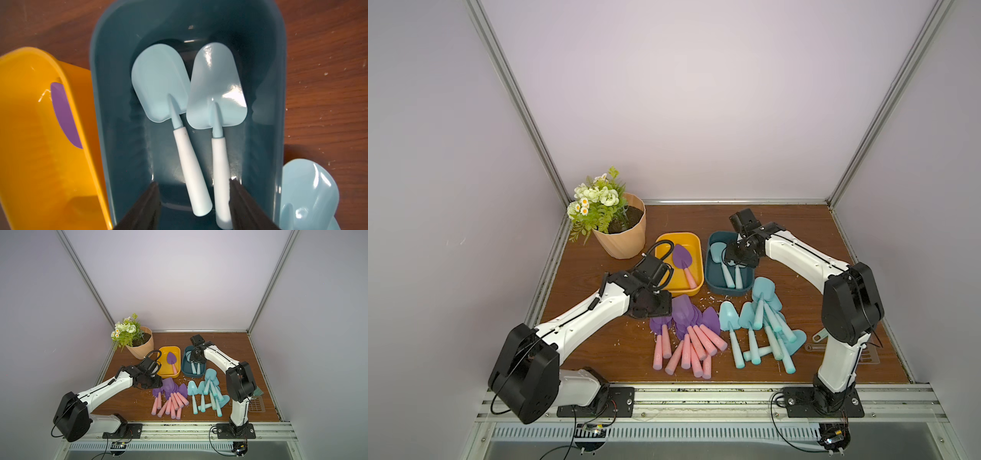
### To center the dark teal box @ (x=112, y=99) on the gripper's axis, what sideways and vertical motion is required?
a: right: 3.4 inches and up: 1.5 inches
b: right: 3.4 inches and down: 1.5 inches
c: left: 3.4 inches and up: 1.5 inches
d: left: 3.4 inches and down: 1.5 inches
c: left: 3.4 inches and up: 1.5 inches

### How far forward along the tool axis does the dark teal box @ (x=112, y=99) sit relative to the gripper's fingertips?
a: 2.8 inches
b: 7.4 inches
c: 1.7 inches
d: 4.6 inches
a: 2.8 inches

